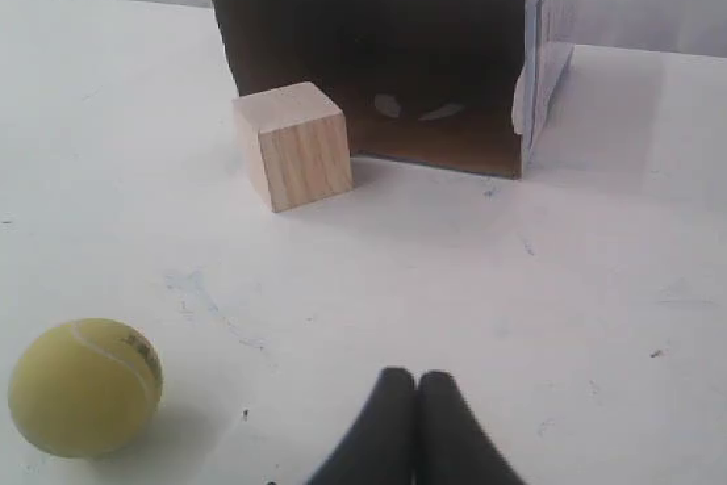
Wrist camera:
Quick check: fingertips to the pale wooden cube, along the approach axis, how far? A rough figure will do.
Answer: 32 centimetres
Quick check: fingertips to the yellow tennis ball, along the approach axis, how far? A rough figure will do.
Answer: 12 centimetres
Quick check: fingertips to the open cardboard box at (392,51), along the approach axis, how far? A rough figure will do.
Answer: 36 centimetres
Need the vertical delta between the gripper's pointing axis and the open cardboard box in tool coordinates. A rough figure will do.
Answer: 4 centimetres up
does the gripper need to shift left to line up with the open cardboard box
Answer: Yep
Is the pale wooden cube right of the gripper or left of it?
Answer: Left
